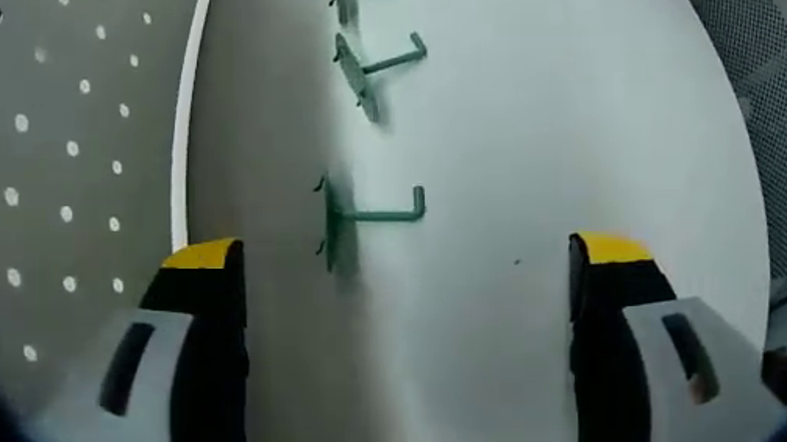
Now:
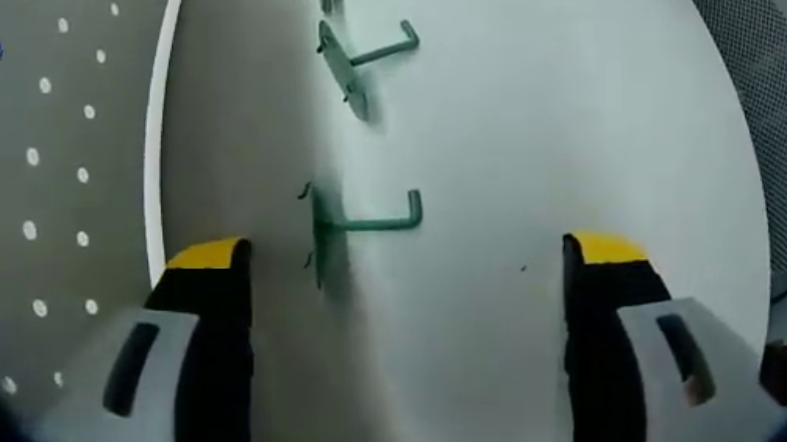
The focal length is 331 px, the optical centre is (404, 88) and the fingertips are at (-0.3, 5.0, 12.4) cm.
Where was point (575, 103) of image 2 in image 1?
[575, 111]
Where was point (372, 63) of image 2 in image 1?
[383, 71]
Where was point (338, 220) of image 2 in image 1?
[348, 211]
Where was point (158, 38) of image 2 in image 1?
[186, 47]
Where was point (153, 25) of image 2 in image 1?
[182, 35]
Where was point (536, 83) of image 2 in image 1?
[536, 91]
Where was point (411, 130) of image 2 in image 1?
[418, 132]
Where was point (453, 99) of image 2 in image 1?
[457, 104]
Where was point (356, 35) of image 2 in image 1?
[369, 45]
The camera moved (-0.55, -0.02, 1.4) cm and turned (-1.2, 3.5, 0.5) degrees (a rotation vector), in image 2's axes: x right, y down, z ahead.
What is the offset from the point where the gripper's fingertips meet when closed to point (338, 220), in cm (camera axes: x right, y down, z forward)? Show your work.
Same point in image 1: (348, 211)
Lens distortion: too large to triangulate
Estimated depth ≈ 12.2 cm
Right of the camera ≈ -2.6 cm
Down from the camera ≈ 5.2 cm
From the fingertips = (right, down, depth) - fingertips = (-2.6, 5.2, 12.2) - (-0.3, 5.0, 12.4) = (-2.3, 0.2, -0.2) cm
Between the fingers? maybe
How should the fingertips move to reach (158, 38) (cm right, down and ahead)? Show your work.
Same point in image 1: (186, 47)
Lens distortion: too large to triangulate
Estimated depth ≈ 14.5 cm
Right of the camera ≈ -13.6 cm
Down from the camera ≈ -2.8 cm
From the fingertips = (right, down, depth) - fingertips = (-13.6, -2.8, 14.5) - (-0.3, 5.0, 12.4) = (-13.3, -7.8, 2.1) cm
Between the fingers? no
